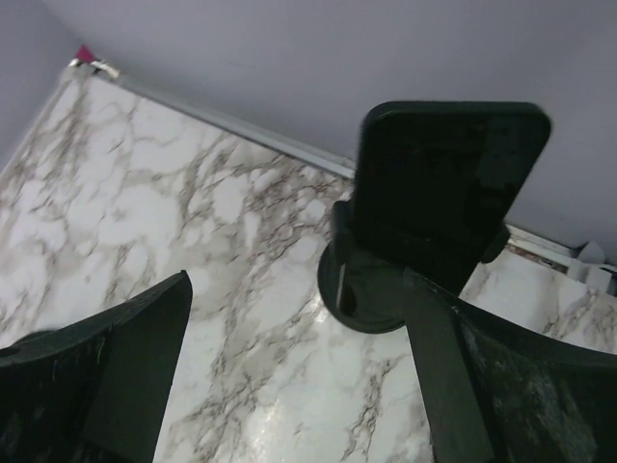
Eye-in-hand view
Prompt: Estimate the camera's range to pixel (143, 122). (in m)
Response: 0.460 m

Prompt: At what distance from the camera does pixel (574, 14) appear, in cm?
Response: 19.2 cm

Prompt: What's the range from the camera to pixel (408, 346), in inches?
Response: 14.7 in

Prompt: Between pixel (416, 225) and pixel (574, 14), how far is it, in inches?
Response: 5.5 in

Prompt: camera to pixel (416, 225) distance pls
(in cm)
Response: 17.1 cm

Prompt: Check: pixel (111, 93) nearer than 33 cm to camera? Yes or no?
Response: no

